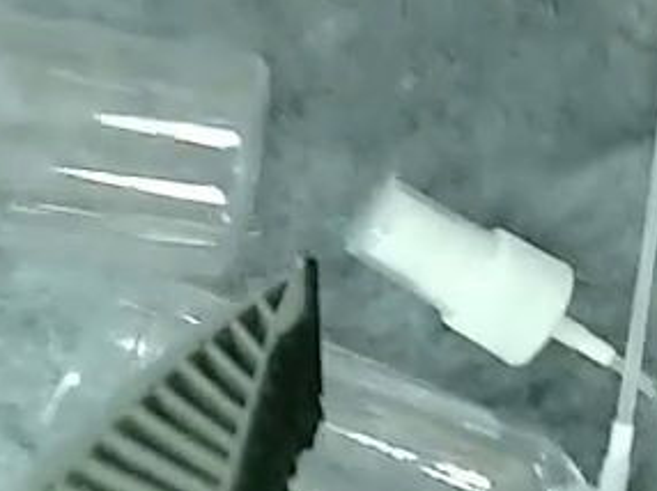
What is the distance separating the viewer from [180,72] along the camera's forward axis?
0.715ft

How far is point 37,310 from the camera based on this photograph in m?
0.222

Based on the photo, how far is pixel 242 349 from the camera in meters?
0.119

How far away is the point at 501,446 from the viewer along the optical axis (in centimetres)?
22.3

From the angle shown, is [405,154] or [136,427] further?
[405,154]

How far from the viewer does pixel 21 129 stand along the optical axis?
8.66 inches

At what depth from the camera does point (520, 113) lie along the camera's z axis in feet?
0.705

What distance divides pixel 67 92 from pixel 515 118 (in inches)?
3.66

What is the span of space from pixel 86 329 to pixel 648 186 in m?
0.121

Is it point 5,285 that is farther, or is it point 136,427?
point 5,285

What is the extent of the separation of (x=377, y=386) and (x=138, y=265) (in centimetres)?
5.6

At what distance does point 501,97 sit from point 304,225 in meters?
0.050

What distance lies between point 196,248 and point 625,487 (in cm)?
10.4

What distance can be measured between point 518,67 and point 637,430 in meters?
0.082

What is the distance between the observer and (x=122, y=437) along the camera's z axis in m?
0.105

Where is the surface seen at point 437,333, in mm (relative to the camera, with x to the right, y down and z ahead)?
(23, 19, 221)

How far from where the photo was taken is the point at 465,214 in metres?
0.217

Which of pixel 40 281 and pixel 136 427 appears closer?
pixel 136 427

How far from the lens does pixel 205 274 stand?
0.221 metres

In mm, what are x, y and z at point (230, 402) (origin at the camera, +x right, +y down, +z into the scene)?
(-10, 16, 109)

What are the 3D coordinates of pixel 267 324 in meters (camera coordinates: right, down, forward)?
(-0.007, 0.009, 0.121)
